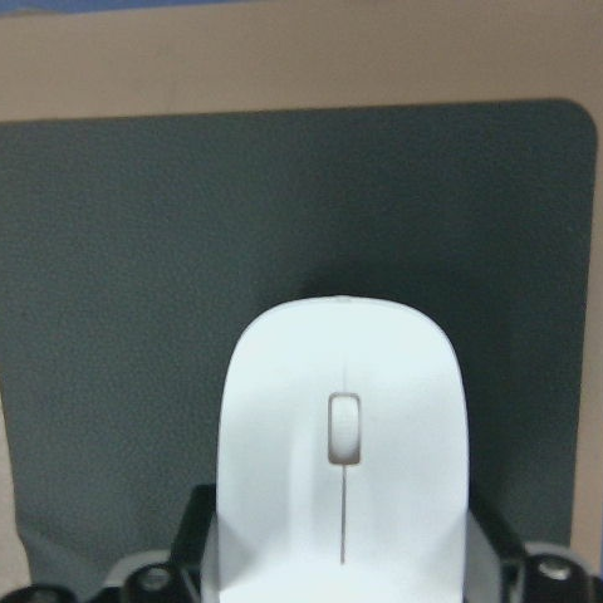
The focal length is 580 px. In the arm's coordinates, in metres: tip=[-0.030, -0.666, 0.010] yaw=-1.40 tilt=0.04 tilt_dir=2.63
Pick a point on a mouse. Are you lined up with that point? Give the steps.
Mouse: pixel (343, 451)
Spot straight below the gripper: (334, 511)
Offset right in the picture ≈ 0.001 m
Offset up in the picture ≈ 0.025 m
Picture right, in the arm's axes = (cos(yaw), sin(yaw)) = (cos(-1.40), sin(-1.40)) = (0.170, -0.985)
Picture up, in the arm's axes = (-sin(yaw), cos(yaw)) = (0.985, 0.170)
Move = offset right × picture right + offset up × picture up = 0.001 × (0.170, -0.985) + 0.025 × (0.985, 0.170) = (0.025, 0.003) m
Target = tip + move = (-0.030, -0.666) + (0.025, 0.003) = (-0.005, -0.663) m
Length of the move = √(0.025² + 0.003²) = 0.025 m
Lined up (within 0.02 m)? 0.025 ≥ 0.02, so no
